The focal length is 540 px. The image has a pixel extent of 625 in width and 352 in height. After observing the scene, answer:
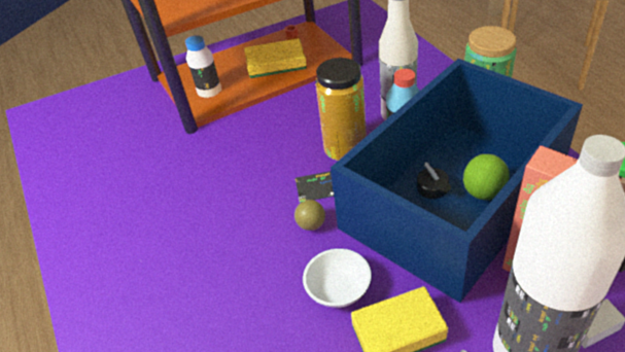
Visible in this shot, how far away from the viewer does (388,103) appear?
0.814m

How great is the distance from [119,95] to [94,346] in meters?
0.523

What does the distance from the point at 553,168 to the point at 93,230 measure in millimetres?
630

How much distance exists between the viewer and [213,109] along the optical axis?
0.972 metres

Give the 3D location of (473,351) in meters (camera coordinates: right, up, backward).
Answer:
(0.184, -0.202, -0.610)

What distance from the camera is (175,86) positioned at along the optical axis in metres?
0.883

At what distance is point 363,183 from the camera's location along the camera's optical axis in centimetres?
65.4

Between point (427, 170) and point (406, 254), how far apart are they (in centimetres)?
16.6

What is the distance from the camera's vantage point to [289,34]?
1.116m

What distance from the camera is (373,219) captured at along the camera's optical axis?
2.240 ft

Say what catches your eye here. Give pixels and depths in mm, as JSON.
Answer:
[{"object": "bottle", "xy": [396, 40], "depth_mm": 808}, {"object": "sponge", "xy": [398, 327], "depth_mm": 610}, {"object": "ball", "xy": [310, 215], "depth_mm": 738}]

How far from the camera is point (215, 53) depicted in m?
1.105

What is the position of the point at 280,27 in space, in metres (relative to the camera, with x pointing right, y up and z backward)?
(-0.067, 0.317, -1.178)

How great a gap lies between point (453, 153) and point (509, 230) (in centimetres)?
18.7

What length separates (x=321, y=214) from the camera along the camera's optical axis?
2.447 feet
